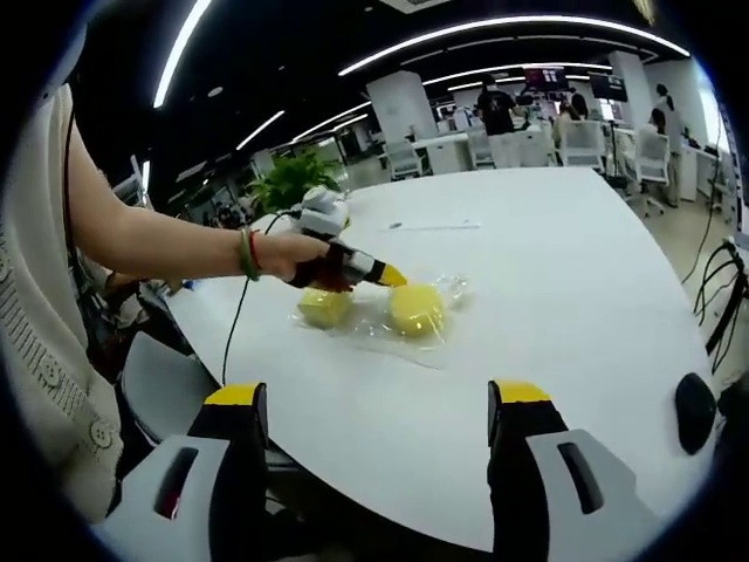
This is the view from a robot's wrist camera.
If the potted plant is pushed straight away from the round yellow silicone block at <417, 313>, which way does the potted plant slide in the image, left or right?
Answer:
Left
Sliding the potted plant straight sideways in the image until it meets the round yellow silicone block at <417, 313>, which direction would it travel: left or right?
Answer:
Right
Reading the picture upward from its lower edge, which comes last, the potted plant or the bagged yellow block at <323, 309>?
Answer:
The potted plant
